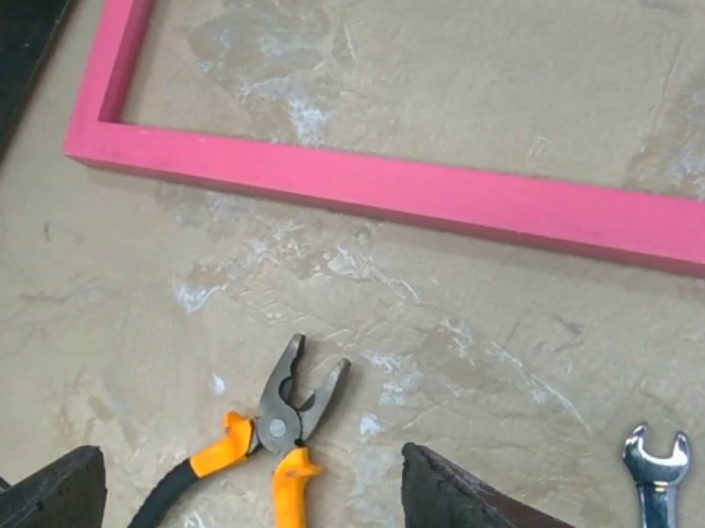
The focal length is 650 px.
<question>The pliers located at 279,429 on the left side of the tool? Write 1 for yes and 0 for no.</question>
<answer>0</answer>
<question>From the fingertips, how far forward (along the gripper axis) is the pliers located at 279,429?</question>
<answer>Estimated 8.3 centimetres.</answer>
